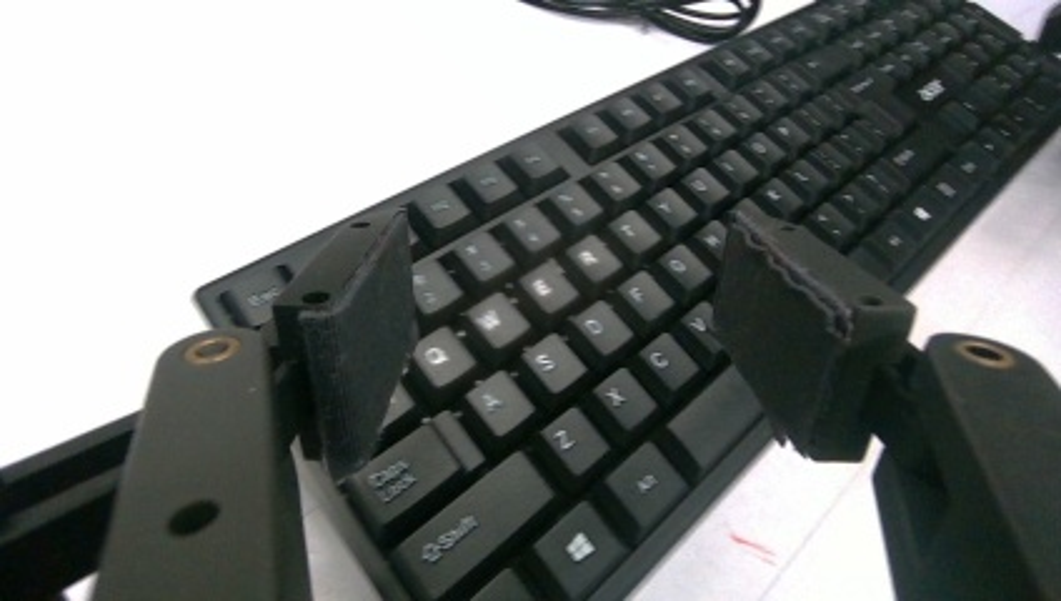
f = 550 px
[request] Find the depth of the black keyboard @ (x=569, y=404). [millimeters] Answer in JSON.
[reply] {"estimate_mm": 148}
